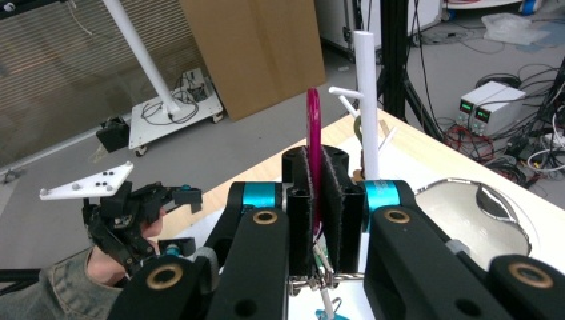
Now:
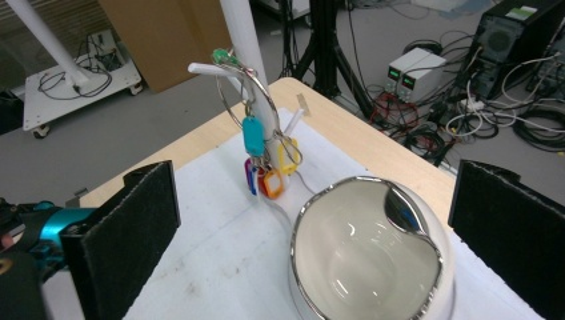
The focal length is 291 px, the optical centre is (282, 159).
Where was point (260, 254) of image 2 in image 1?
hidden
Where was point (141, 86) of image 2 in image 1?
[222, 114]
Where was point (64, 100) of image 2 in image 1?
[160, 125]
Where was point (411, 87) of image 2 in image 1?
[485, 120]
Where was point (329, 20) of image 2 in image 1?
[400, 56]
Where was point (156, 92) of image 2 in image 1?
[234, 120]
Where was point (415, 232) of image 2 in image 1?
[504, 219]
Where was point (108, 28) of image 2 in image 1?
[198, 67]
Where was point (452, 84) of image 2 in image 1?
[534, 118]
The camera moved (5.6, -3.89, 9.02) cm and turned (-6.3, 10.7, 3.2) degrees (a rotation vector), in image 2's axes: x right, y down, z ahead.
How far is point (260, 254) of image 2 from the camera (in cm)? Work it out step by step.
In image 1: hidden, so can't triangulate
Depth by eye ≈ 34.0 cm
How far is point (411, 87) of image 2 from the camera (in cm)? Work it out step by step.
In image 1: (485, 120)
Lens distortion: small
Without the rotation = (485, 120) rotated by (6.3, -10.7, -3.2) degrees = (413, 83)
Disparity in y = 83 - 87 = -4 px, too small to triangulate
Depth by eye ≈ 129.7 cm
